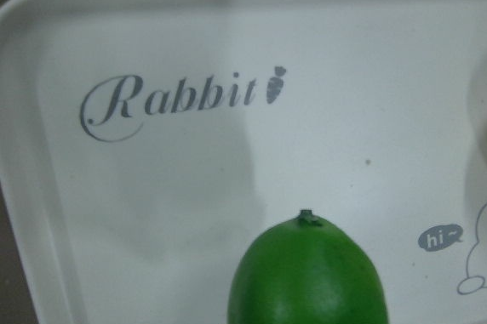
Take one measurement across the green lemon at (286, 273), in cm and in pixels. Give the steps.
Real size ~ 4.6 cm
Opposite edges: (235, 273), (376, 273)
Apparent size = 376 - 235 = 141 px
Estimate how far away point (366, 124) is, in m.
0.195
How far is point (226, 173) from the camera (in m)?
0.185
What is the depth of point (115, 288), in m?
0.187
